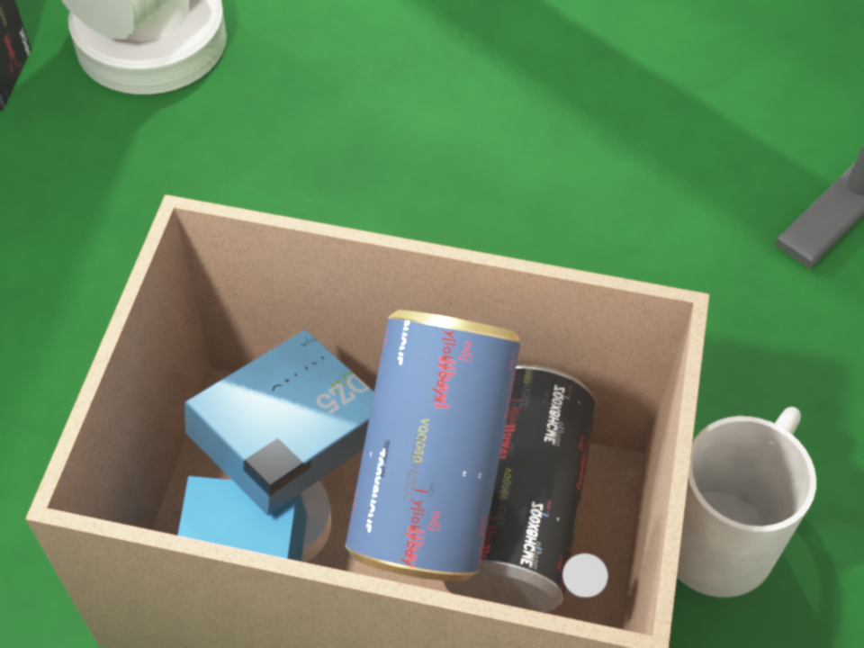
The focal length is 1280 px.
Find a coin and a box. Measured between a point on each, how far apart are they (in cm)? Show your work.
Coin: pixel (585, 575), depth ~ 65.1 cm
Box: pixel (282, 420), depth ~ 69.2 cm
Offset across the image ~ 17.6 cm
Depth offset = 69.2 - 65.1 = 4.1 cm
Straight-line distance = sqrt(offset across the image**2 + depth offset**2) = sqrt(17.6**2 + 4.1**2) = 18.1 cm
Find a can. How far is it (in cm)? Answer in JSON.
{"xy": [535, 492], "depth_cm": 65.8}
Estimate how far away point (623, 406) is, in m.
0.769
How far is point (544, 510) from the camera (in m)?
0.655
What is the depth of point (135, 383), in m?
0.692
